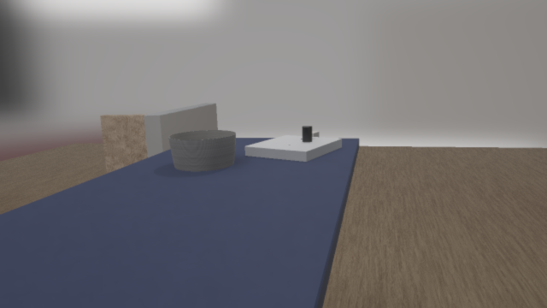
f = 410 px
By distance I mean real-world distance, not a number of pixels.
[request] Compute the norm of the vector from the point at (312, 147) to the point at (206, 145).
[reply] 28 centimetres
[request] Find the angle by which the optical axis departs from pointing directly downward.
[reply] 79°
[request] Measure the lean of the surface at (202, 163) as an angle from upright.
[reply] 8°
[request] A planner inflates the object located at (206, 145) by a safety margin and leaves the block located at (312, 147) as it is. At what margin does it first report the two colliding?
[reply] 6 centimetres
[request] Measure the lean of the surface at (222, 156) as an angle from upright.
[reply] 7°
